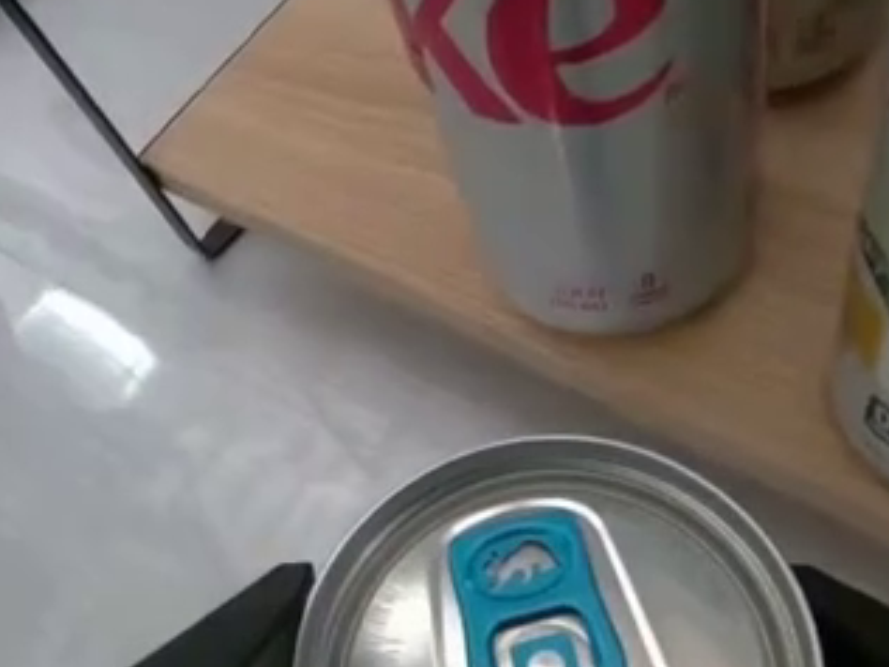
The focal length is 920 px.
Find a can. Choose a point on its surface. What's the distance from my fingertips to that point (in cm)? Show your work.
Where the fingertips would meet: pixel (554, 615), depth ≈ 10.9 cm
Can: pixel (583, 54), depth ≈ 13.7 cm
Forward = object depth - fingertip depth = 13.7 - 10.9 = 2.8 cm
Right of the fingertips ≈ 0.7 cm
Down from the fingertips ≈ -8.0 cm
Distance = √(forward² + right² + down²) = √(2.8² + 0.7² + (-8.0)²) = 8.5 cm
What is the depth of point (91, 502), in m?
0.285
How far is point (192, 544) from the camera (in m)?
0.269
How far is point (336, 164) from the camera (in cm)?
25.8
